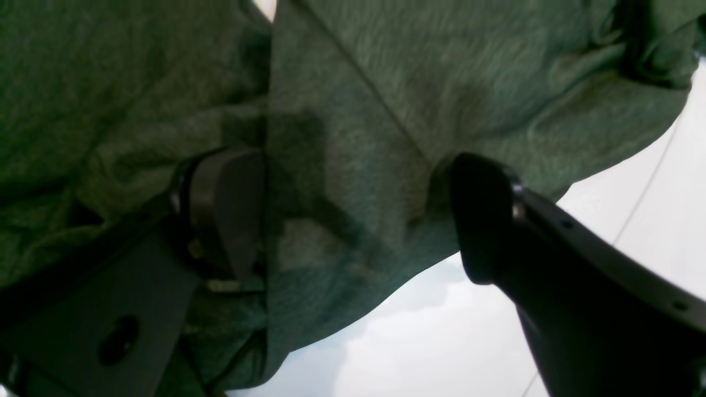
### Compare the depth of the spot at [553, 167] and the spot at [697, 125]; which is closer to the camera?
the spot at [553, 167]

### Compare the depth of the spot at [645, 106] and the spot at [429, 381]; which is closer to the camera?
the spot at [645, 106]

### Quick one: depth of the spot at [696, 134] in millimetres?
155 millimetres

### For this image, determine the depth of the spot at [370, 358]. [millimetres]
169 millimetres

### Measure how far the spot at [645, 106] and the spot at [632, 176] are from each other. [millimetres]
62 millimetres

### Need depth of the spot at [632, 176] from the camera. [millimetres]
157 millimetres

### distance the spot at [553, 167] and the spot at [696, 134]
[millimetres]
117 millimetres

